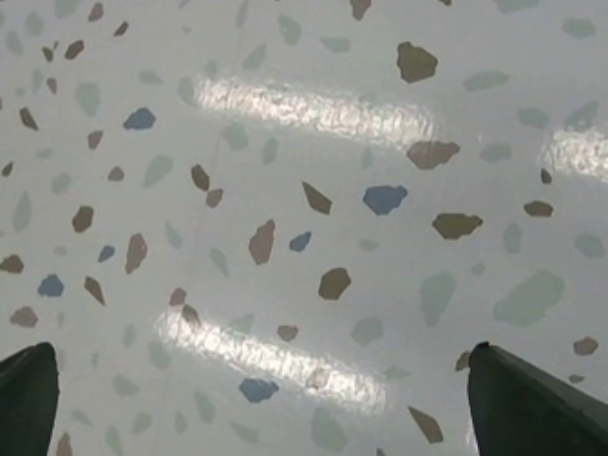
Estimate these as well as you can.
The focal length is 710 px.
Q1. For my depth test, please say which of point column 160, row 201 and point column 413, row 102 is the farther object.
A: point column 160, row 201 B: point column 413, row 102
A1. A

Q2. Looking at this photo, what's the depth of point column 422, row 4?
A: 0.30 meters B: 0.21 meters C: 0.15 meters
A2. A

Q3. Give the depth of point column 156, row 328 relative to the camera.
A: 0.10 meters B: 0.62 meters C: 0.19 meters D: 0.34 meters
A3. D

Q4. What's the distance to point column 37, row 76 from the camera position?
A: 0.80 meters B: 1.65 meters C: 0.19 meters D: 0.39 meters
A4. D

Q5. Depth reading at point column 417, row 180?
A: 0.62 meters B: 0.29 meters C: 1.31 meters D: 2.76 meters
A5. B

